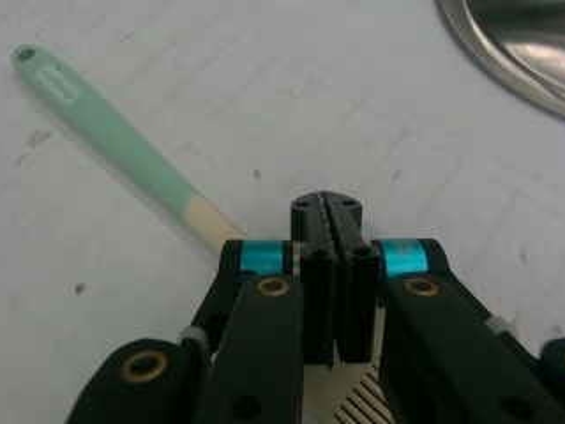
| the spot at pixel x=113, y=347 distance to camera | 4.2 inches |
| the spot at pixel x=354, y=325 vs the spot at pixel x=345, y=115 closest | the spot at pixel x=354, y=325 |
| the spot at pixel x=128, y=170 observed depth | 5.1 inches |
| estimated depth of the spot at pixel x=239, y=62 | 5.8 inches |
